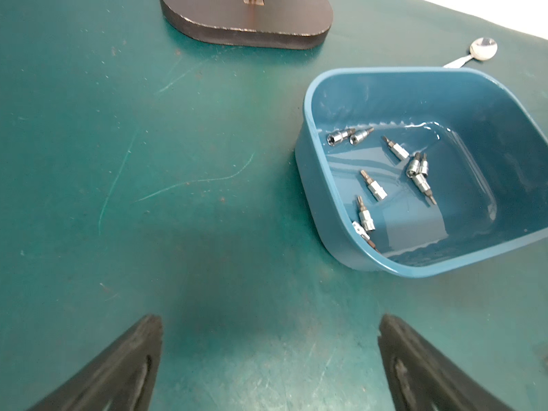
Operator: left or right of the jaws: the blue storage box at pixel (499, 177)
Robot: right
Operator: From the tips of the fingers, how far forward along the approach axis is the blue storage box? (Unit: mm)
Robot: 167
